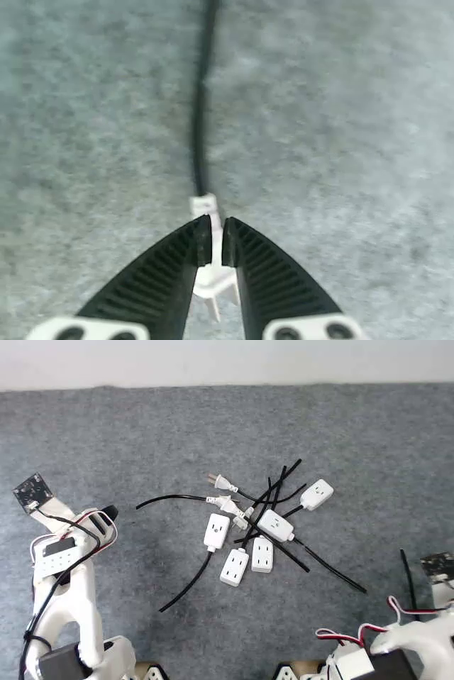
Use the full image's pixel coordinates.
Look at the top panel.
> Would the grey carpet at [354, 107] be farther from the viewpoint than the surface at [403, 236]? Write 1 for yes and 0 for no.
0
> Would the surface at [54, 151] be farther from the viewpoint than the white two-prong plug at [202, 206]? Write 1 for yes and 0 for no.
0
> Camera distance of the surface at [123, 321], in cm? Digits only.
7.6
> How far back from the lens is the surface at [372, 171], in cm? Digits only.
15.8
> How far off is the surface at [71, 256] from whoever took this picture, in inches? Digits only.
5.2
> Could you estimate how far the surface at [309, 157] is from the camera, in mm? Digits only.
145
